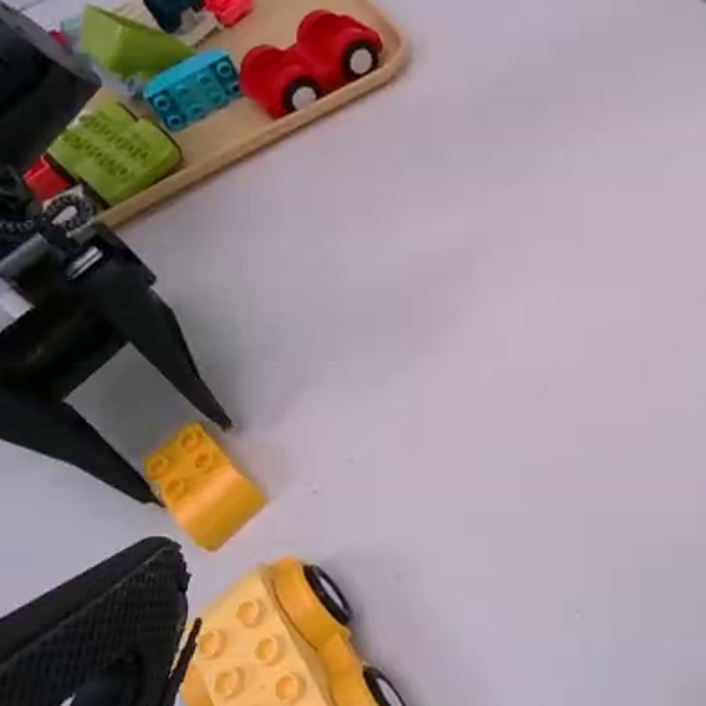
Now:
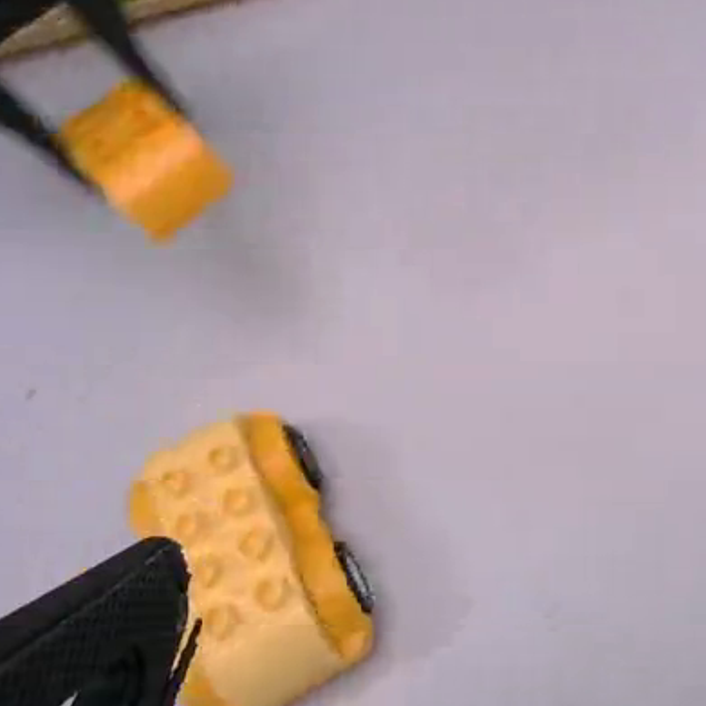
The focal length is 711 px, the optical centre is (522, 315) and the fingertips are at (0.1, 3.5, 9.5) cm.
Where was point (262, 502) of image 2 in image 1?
[292, 646]
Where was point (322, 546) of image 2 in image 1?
[354, 677]
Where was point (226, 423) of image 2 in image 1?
[251, 576]
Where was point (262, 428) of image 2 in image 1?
[284, 573]
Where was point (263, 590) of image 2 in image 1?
out of view
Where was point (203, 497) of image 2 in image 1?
[237, 652]
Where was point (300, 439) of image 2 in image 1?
[323, 577]
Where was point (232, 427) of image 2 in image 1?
[256, 578]
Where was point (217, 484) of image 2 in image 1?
[249, 637]
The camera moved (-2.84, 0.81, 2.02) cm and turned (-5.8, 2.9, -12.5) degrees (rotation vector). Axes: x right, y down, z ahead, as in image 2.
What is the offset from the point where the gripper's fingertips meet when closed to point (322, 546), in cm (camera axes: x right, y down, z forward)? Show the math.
In image 1: (354, 677)
Lens distortion: small
Corrected for the turn = (354, 677) rotated by (5.8, -2.9, 12.5) degrees = (258, 549)
Disparity in x = 258 − 322 = -64 px
Pixels from centre = 258 − 522 = -264 px
Depth = (focal length × move right − pixels from centre × move ahead) ÷ disparity = (711 × (-2.84) − (-264) × 2.02) ÷ (-64) = (-2019.24 − (-533.28)) ÷ (-64) = -1485.96 ÷ (-64) = 23.2 cm
Right of the camera = (x − centre x) × depth ÷ focal length = (322 − 522) × 23.2 ÷ 711 = -6.5 cm
Down from the camera = (y − centre y) × depth ÷ focal length = (546 − 315) × 23.2 ÷ 711 = 7.5 cm
From the fingertips = (right, down, depth) − fingertips = (-6.5, 7.5, 23.2) − (0.1, 3.5, 9.5) = (-6.6, 4.0, 13.7) cm
Between the fingers? no
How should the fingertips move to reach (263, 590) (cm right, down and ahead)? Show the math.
In image 1: out of view, so can't triangulate
Depth by eye ≈ 21.0 cm
Right of the camera = (x − centre x) × depth ÷ focal length = (263 − 522) × 21.0 ÷ 711 = -7.6 cm
Down from the camera = (y − centre y) × depth ÷ focal length = (590 − 315) × 21.0 ÷ 711 = 8.1 cm
From the fingertips = (right, down, depth) − fingertips = (-7.6, 8.1, 21.0) − (0.1, 3.5, 9.5) = (-7.7, 4.6, 11.5) cm
Between the fingers? no
